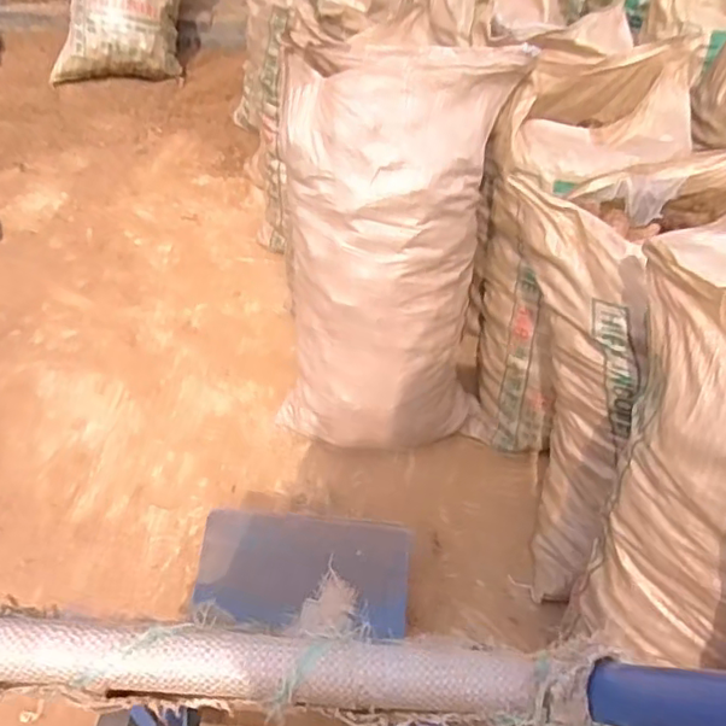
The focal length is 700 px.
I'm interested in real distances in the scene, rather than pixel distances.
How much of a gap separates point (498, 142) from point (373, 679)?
1313 millimetres

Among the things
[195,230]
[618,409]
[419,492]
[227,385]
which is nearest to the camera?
[618,409]

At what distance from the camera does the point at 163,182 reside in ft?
8.298

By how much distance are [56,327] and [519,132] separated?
1.358 metres

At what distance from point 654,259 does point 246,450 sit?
1.079 metres

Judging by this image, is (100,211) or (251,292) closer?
(251,292)

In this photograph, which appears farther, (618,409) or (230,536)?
(230,536)

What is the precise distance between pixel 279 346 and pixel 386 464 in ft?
1.538

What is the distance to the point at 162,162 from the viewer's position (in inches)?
102.72

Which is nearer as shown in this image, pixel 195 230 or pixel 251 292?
pixel 251 292

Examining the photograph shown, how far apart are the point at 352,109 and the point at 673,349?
0.717 m

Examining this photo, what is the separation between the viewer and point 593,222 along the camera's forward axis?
44.54 inches

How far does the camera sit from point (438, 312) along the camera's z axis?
1.485 m

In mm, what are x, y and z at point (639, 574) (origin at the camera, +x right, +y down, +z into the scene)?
(404, 309, 1023)

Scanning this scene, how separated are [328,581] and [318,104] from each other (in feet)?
3.002

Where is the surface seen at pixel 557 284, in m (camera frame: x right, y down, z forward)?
(0.331, -0.134, 1.192)

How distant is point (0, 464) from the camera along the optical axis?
1662mm

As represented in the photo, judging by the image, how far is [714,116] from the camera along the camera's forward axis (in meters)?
1.811

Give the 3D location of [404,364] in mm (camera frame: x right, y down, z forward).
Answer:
(89, 4, 1500)

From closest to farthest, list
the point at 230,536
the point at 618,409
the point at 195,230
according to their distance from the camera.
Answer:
1. the point at 618,409
2. the point at 230,536
3. the point at 195,230

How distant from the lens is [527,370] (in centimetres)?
161.7

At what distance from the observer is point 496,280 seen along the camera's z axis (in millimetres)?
1617

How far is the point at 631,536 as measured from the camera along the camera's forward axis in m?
1.028
